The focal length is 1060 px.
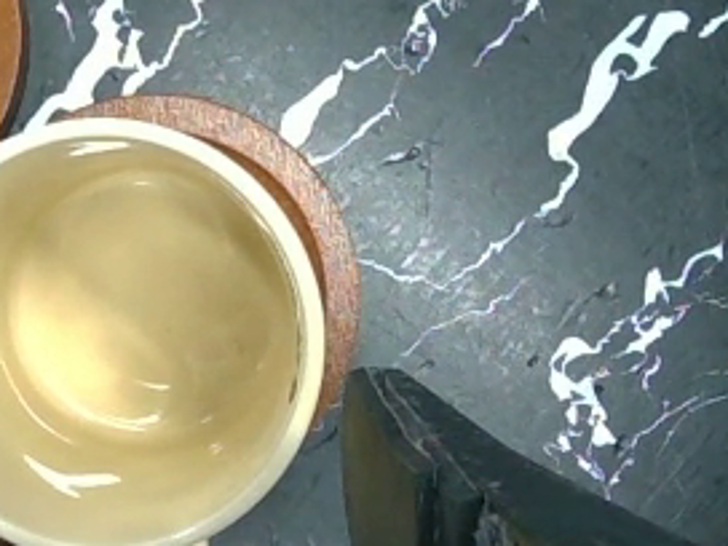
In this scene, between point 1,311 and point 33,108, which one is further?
point 33,108

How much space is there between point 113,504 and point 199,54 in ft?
0.440

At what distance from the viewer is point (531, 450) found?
30.2 centimetres

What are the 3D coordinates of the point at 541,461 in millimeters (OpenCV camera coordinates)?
(48, 52, 302)

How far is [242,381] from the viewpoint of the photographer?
10.40 inches

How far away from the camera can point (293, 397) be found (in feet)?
0.630

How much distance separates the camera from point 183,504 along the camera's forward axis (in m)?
0.203

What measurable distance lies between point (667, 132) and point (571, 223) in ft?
0.118

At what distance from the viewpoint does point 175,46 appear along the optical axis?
0.287m

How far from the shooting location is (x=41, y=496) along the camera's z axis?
20.0 centimetres

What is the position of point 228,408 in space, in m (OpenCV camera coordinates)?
(-0.034, 0.034, 0.262)

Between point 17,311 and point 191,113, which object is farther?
point 191,113

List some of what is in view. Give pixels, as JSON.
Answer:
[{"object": "yellow-cream mug", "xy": [97, 285]}]

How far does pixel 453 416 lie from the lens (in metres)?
0.122

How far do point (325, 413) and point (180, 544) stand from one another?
10.9cm

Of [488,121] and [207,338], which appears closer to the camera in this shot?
[207,338]

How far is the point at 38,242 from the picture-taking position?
240 millimetres

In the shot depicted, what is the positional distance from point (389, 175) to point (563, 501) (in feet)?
0.669
